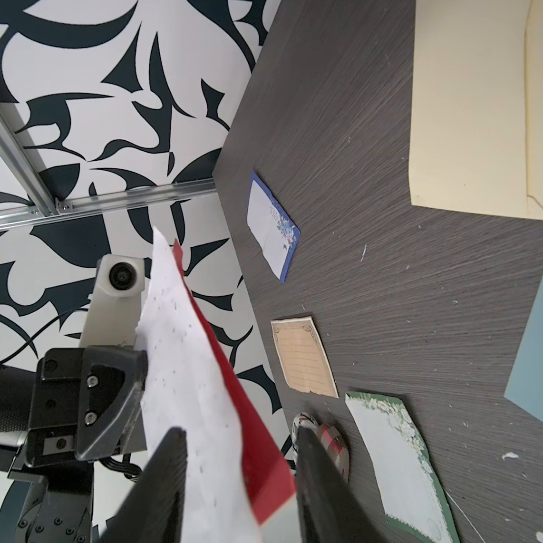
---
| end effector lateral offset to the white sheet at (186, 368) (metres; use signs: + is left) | 0.026 |
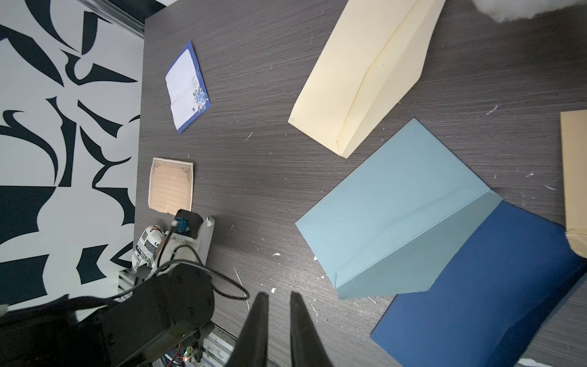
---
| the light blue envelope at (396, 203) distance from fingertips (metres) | 0.228 |
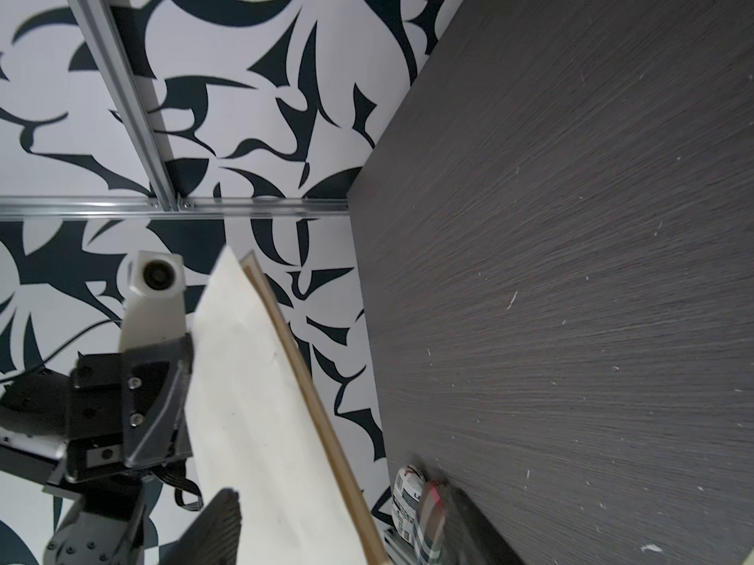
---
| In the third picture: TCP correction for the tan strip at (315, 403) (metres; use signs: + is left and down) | (0.012, -0.005) |
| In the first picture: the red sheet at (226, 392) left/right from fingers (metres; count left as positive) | 0.008 |
